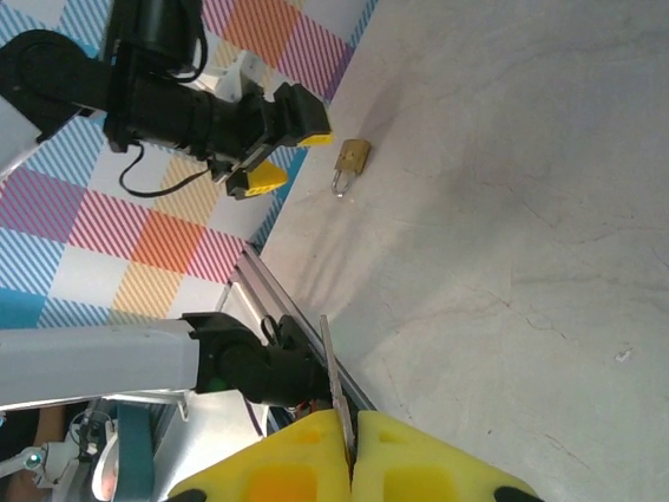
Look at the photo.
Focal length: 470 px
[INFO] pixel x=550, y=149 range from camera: 362mm
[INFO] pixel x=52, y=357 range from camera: 360mm
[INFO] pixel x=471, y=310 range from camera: 378mm
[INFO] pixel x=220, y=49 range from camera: 643mm
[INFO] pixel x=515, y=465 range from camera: 311mm
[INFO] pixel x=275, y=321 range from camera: 621mm
